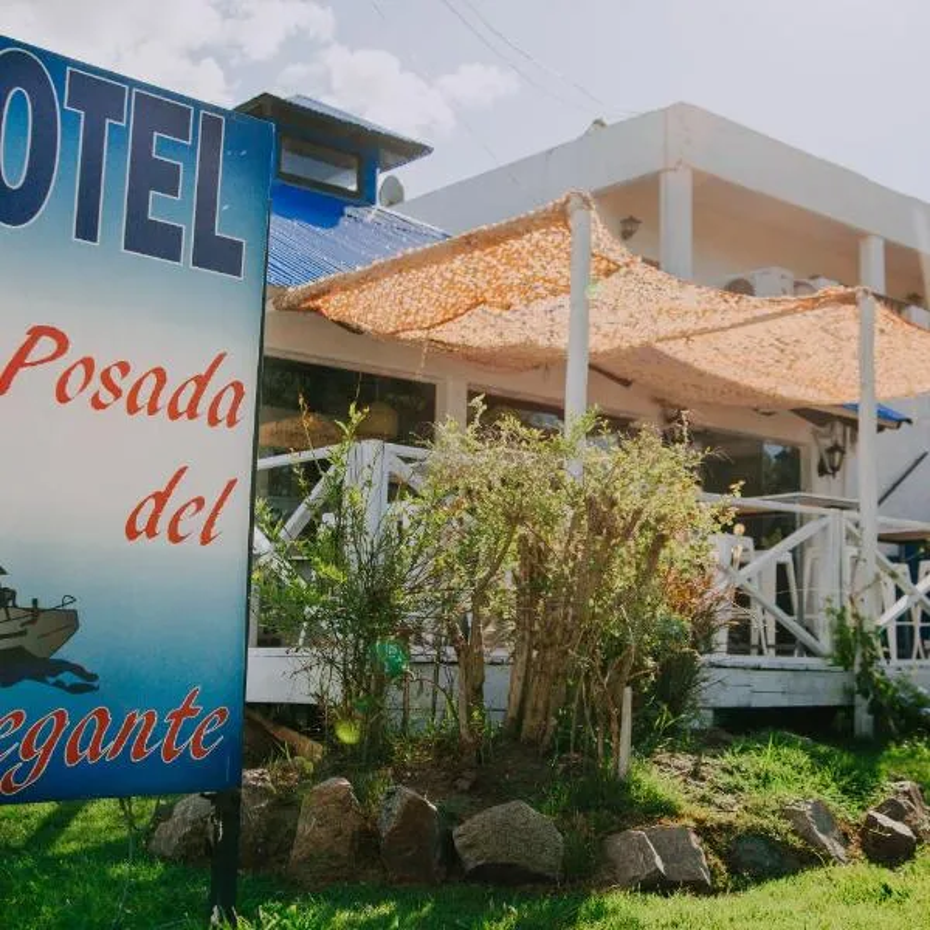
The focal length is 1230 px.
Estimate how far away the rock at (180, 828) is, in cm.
483.2
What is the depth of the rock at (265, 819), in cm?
477.3
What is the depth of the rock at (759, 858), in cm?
477.0
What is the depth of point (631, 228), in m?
13.44
